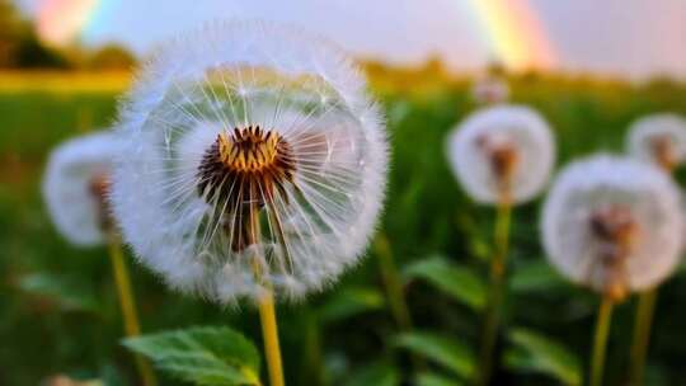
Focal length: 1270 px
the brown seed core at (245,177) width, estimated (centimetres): 1.7
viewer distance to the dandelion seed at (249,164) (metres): 0.244
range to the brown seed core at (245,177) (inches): 9.6
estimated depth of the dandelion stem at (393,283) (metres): 0.436
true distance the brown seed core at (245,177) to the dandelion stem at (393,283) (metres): 0.198
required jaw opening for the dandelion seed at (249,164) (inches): 2.1
